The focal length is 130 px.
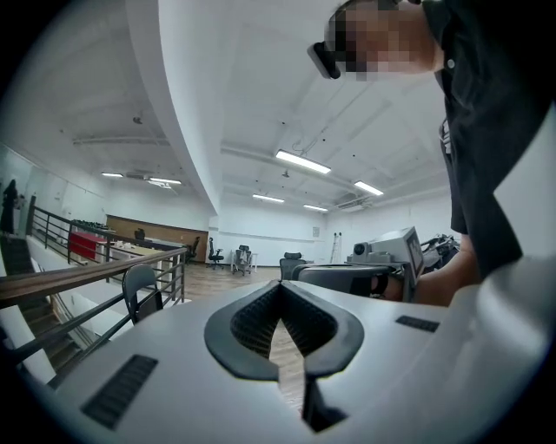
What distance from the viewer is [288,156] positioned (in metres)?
2.24

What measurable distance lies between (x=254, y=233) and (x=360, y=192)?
4792 millimetres

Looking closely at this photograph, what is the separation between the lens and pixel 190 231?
4.83 m

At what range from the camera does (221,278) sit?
11.443 feet

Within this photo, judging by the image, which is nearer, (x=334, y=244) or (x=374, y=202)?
(x=374, y=202)

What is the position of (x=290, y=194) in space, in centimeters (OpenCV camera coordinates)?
(53.5, -90.9, 532.8)

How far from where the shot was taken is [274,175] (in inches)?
168.31

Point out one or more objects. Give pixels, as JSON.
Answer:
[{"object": "railing", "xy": [88, 276]}]

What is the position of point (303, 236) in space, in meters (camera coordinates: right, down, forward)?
(1.333, 1.022, 6.562)

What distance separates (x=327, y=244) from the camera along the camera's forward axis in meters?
6.40

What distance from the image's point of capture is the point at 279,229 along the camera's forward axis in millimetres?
6175

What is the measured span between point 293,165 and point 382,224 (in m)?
3.83

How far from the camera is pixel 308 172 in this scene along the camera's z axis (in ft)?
12.43

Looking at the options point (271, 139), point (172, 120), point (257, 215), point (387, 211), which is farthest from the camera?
point (257, 215)

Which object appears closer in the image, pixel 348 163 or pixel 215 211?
pixel 348 163

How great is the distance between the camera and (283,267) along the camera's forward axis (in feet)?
7.76

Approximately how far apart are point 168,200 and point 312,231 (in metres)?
7.05

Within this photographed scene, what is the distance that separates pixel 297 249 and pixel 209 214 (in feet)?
14.50
